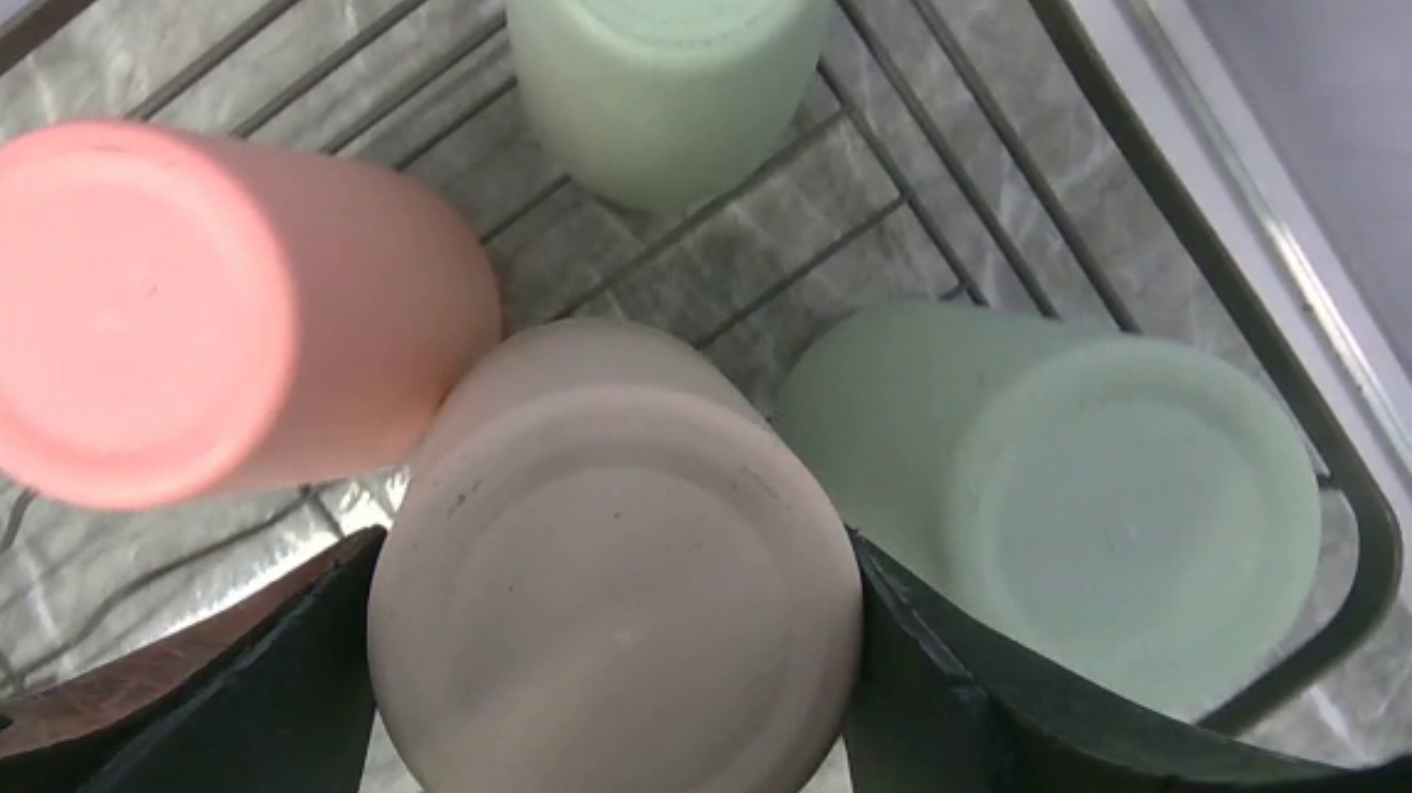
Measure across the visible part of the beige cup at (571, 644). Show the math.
Physical size ≈ 5.9 cm
Opposite edges: (426, 790), (778, 438)
Size in the image = sqrt((778 - 426)^2 + (790 - 438)^2) = 498 px
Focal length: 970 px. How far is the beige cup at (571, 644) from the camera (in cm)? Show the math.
Distance = focal length * physical size / size in the image = 970 * 5.9 / 498 = 11.5 cm
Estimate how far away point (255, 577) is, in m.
0.308
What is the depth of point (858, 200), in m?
0.295
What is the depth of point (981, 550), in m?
0.150
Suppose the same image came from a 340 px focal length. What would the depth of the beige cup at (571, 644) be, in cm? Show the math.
Distance = focal length * physical size / size in the image = 340 * 5.9 / 498 = 4.0 cm
